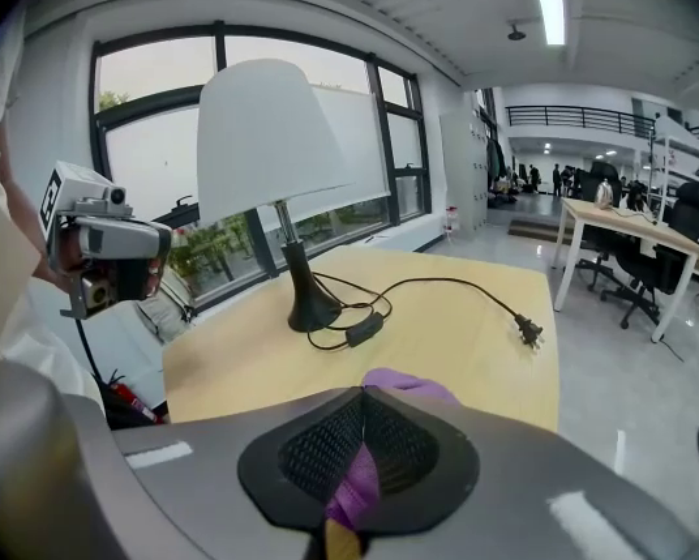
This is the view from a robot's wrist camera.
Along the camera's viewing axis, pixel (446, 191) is 2.58 metres out.
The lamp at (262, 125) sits 0.16 metres from the camera.
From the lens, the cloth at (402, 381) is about 0.18 metres away.
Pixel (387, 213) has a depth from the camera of 2.43 metres.
